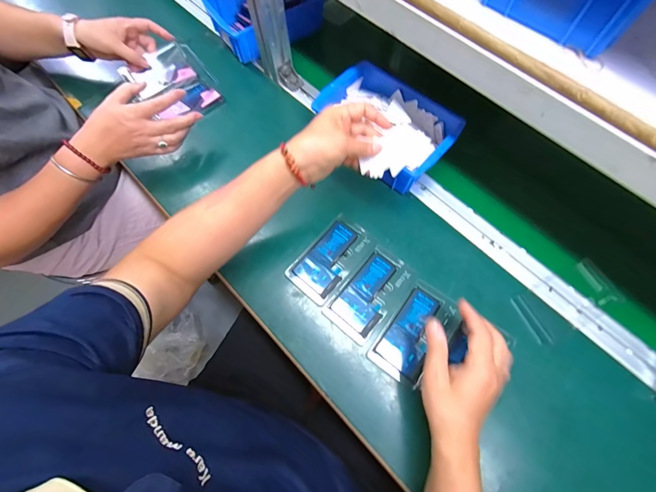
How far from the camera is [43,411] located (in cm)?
18.9

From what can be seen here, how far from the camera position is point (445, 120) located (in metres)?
0.485

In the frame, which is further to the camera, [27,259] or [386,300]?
[27,259]

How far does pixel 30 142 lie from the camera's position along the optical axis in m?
0.480

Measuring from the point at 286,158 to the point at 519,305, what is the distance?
1.183 feet

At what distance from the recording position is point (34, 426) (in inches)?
7.19

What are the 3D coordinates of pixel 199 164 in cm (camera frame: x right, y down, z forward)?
(-22.9, -14.5, 56.6)

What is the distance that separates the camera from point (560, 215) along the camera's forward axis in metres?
0.807

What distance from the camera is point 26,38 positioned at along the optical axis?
0.541 m

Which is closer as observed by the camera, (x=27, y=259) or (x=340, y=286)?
(x=340, y=286)

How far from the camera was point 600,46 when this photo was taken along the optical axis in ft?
0.871

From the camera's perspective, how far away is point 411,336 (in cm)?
41.2

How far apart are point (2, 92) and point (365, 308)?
63.3cm

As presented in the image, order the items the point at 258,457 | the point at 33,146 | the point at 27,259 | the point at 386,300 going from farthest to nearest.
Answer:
the point at 27,259
the point at 33,146
the point at 386,300
the point at 258,457

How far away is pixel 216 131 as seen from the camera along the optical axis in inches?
22.11

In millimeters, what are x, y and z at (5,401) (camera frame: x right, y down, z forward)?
(-181, 87, 178)

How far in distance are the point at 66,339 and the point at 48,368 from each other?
1.60 inches

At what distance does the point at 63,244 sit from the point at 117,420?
0.558 m

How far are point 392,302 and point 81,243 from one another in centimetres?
62.5

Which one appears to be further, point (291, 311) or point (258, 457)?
point (291, 311)

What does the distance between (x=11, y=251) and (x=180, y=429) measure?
415 millimetres

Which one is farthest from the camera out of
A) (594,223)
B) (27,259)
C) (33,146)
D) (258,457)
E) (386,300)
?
(594,223)

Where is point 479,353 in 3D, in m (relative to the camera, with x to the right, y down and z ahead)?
(0.151, 0.107, 0.315)
